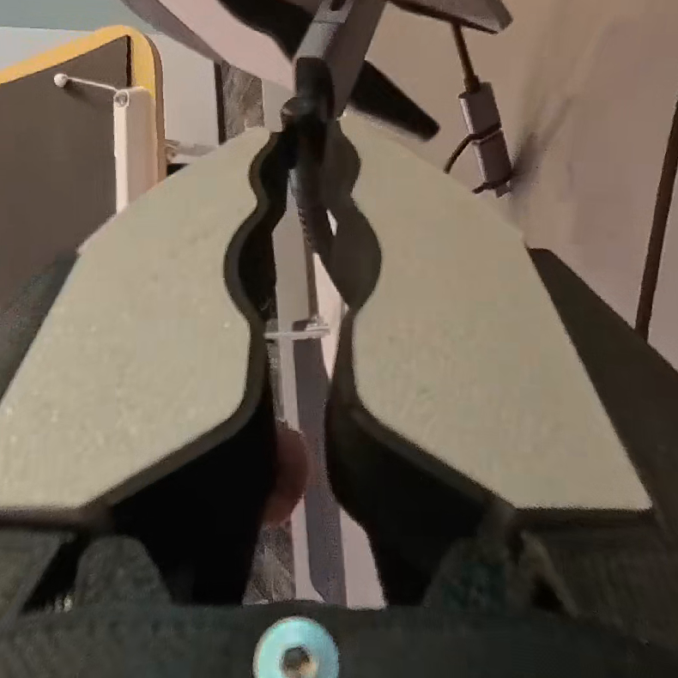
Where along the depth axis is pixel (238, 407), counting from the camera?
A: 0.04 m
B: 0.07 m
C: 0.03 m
B
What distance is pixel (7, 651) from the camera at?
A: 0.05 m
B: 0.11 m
A
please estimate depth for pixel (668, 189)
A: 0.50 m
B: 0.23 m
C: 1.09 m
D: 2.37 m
B
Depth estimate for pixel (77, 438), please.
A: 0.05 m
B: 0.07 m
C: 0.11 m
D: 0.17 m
B
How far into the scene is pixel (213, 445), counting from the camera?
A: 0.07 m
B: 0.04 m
A
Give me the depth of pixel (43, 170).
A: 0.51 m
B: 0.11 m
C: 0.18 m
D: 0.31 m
A
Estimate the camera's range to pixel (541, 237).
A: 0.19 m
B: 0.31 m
B
